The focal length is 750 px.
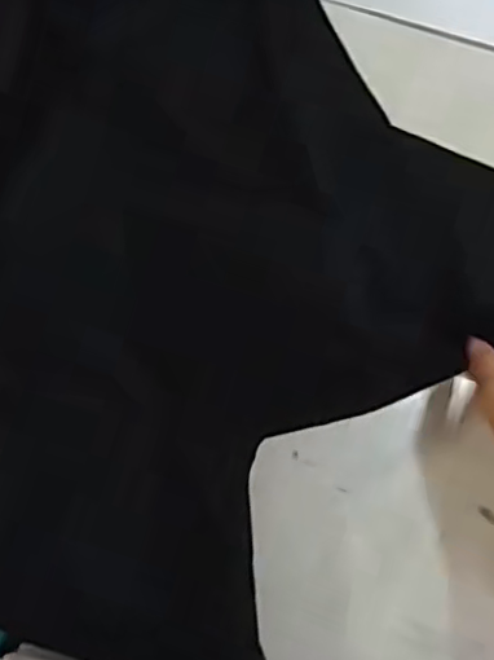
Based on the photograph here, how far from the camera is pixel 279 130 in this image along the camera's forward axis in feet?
1.623

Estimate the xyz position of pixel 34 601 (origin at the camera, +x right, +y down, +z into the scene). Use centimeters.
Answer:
(-12.4, 15.5, 44.1)

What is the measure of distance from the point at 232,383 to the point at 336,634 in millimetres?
153

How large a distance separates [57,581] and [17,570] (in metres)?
0.024

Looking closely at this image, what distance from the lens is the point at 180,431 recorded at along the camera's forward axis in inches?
18.53

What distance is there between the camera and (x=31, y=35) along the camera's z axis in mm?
506

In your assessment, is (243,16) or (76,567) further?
(243,16)

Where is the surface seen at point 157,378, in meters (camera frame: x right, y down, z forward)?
(-0.058, 0.029, 0.474)

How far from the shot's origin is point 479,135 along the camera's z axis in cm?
54.4

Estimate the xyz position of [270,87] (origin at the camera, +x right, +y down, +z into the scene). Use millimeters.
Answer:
(15, -168, 509)

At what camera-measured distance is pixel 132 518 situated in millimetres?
460

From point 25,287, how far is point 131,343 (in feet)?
0.252

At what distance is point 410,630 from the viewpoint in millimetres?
455

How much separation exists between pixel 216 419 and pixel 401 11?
1.114 ft

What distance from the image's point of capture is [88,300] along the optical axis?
472 millimetres

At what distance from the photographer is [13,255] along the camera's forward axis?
0.475 meters

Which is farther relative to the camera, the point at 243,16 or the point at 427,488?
the point at 243,16

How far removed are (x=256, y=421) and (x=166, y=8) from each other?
296mm

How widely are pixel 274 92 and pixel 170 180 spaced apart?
0.097 metres

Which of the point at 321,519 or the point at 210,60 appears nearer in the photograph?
the point at 321,519

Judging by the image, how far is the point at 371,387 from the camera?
48.1 centimetres
